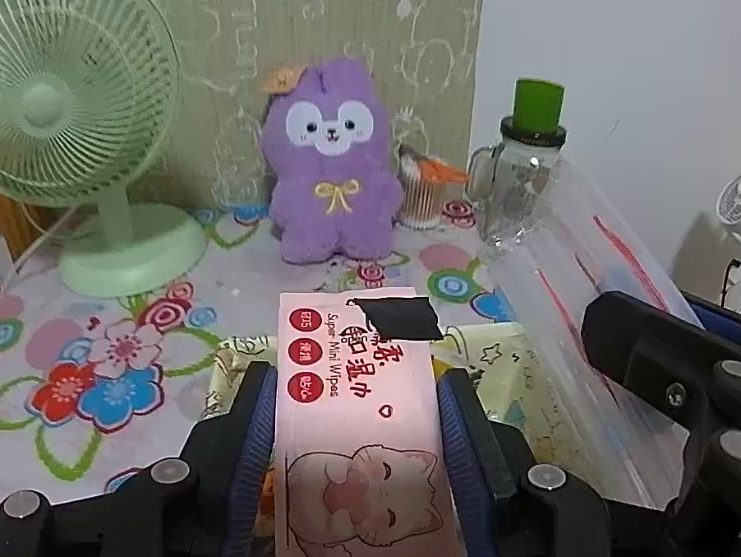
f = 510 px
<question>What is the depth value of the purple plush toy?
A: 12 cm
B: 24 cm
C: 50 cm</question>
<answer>C</answer>
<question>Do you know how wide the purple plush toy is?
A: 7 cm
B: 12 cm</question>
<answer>B</answer>
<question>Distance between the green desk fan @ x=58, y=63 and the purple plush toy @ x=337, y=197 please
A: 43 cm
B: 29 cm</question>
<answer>B</answer>
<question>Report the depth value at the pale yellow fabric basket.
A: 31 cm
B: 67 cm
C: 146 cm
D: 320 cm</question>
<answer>A</answer>
